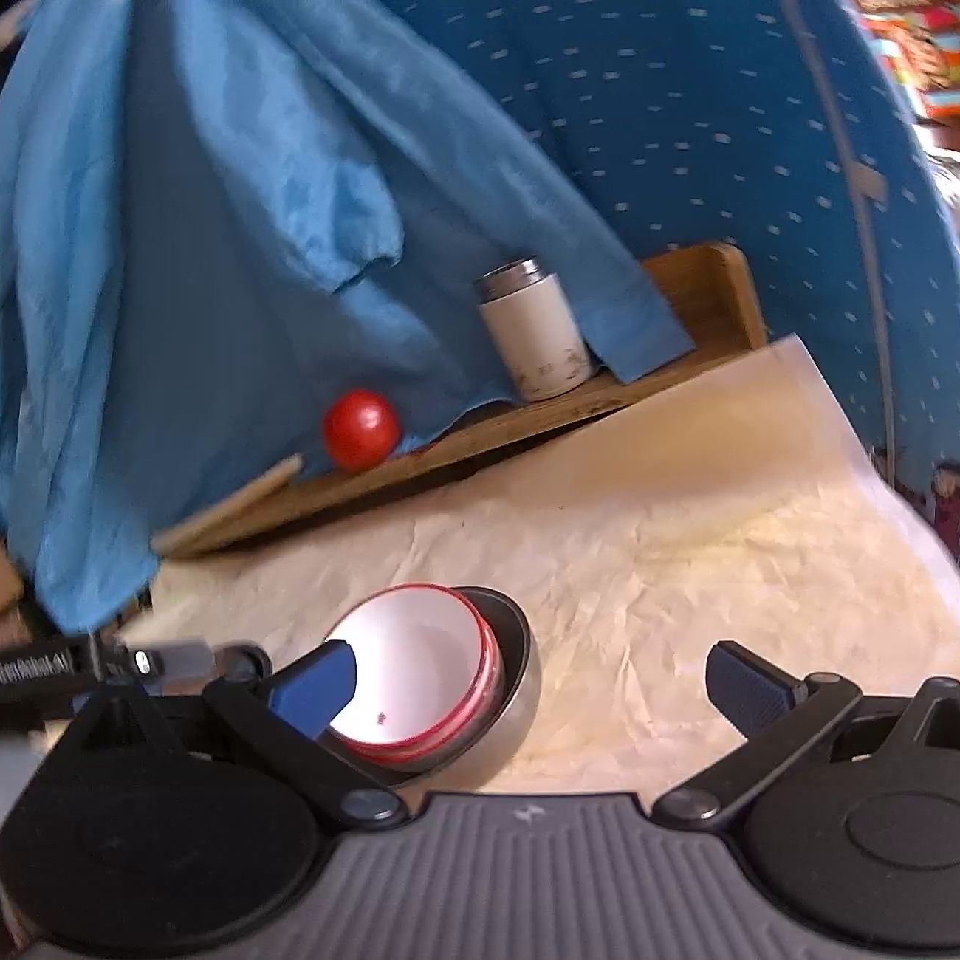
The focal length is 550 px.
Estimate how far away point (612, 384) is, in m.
0.402
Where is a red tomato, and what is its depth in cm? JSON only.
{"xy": [360, 430], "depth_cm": 44.8}
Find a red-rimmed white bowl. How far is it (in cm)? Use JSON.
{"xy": [414, 669], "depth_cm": 25.3}
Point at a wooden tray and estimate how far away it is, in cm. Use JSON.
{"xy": [525, 436], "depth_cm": 41.9}
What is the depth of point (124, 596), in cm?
52.0
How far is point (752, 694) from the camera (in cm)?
10.5
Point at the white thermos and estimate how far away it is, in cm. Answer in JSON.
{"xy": [536, 340], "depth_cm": 40.7}
